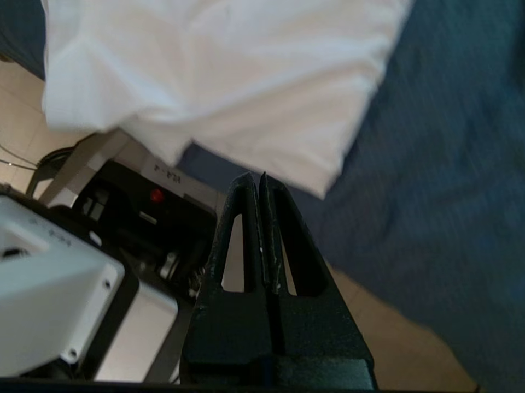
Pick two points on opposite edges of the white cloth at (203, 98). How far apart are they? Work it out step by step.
Physical span ≈ 32.7 cm
Edge pixels: (43, 98), (369, 98)
Apparent span = 369 - 43 = 326 px
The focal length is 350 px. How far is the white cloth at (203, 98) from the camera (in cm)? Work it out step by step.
Distance = focal length × physical span / apparent span = 350 × 32.7 / 326 = 35.1 cm
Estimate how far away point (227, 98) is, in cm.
33.8
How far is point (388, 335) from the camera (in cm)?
82.4
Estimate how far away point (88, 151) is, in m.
0.725
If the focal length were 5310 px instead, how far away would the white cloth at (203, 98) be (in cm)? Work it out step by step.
Distance = focal length × physical span / apparent span = 5310 × 32.7 / 326 = 532.6 cm
